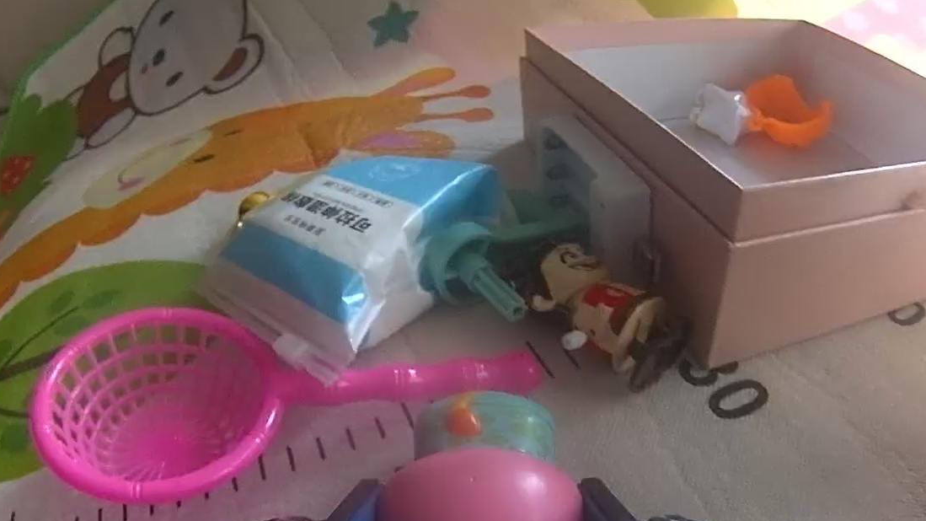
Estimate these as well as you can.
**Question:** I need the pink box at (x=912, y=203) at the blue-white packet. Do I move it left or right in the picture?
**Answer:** left

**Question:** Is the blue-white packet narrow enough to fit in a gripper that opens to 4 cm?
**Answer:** no

